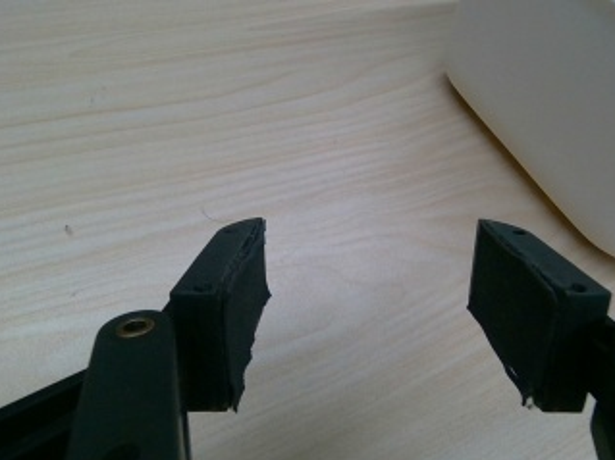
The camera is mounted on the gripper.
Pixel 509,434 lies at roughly 135 mm from the camera.
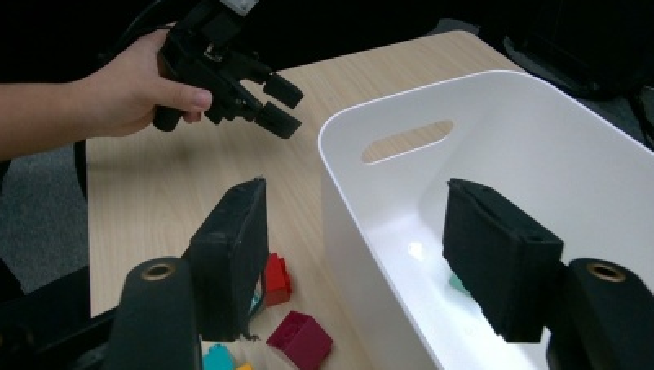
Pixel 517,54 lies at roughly 1646 mm from the camera.
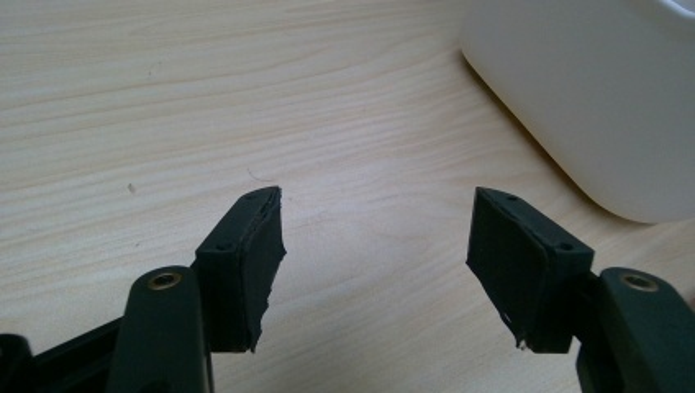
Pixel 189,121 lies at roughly 181 mm from the camera.
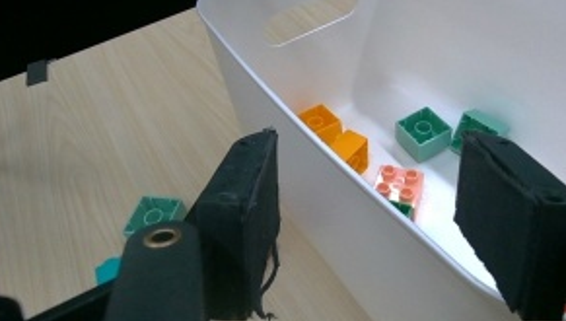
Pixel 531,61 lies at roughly 258 mm from the camera.
